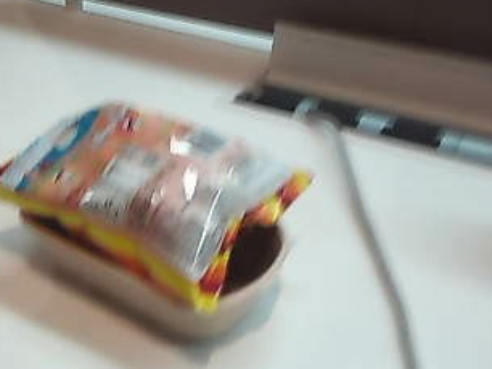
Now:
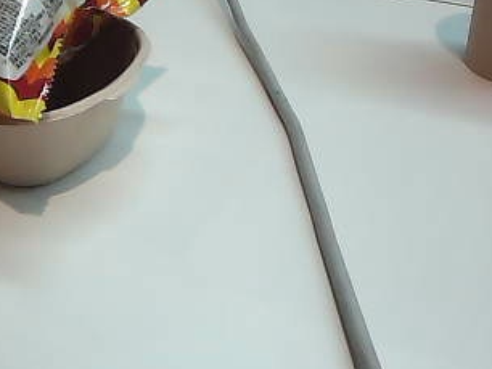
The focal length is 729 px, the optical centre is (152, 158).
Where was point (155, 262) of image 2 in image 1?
out of view
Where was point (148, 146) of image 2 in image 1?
[284, 314]
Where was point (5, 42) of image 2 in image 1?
[193, 254]
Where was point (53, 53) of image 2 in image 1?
[224, 258]
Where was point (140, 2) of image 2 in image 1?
[284, 208]
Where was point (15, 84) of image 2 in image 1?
[198, 283]
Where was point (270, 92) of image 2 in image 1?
[382, 271]
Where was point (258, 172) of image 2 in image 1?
[369, 345]
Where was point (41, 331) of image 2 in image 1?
out of view
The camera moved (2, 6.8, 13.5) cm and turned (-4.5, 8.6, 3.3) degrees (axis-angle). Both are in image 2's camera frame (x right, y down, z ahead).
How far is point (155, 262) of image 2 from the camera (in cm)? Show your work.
In image 1: out of view, so can't triangulate
Depth ≈ 29.8 cm
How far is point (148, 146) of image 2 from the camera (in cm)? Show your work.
In image 1: (284, 314)
Lens distortion: small
Corrected for the turn = (284, 314) rotated by (4.5, -8.6, -3.3) degrees = (179, 248)
Shift in y = 248 − 146 = 102 px
Pixels from centre = 248 − 158 = 90 px
Depth = (focal length × move down − pixels from centre × move ahead) ÷ shift = (729 × 6.8 − 90 × 13.5) ÷ 102 = (4957.2 − 1215) ÷ 102 = 3742.2 ÷ 102 = 36.7 cm
